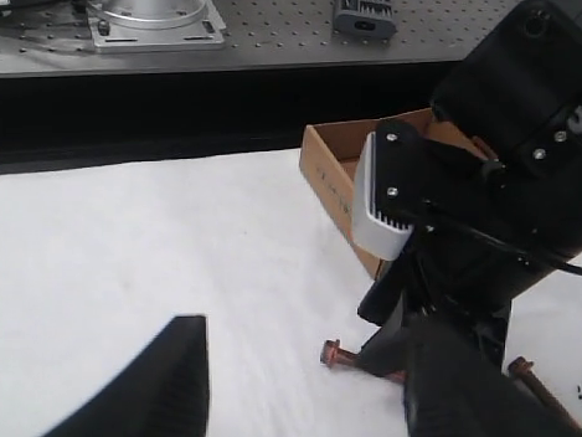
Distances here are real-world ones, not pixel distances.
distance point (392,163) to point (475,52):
6.0 centimetres.
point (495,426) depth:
7.9 centimetres.
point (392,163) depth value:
28.2 centimetres.
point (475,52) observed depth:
26.7 centimetres.
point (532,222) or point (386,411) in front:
Point (532,222).
